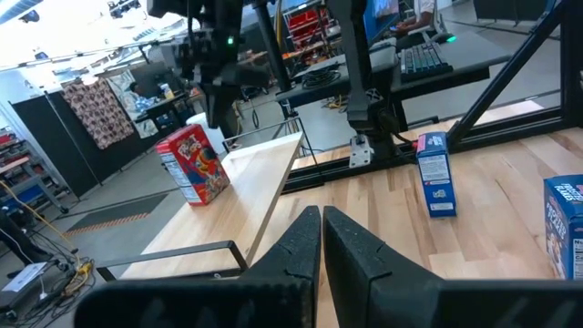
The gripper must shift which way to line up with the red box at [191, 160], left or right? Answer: left
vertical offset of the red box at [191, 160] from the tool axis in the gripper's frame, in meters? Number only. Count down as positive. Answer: 0.101
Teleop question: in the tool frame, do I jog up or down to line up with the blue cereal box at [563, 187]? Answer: down
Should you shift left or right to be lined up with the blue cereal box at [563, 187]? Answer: right
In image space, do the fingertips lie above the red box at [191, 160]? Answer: no
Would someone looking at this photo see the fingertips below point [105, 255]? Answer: no
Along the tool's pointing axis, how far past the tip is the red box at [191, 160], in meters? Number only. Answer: 0.361
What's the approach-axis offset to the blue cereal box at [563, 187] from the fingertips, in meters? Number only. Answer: 0.166
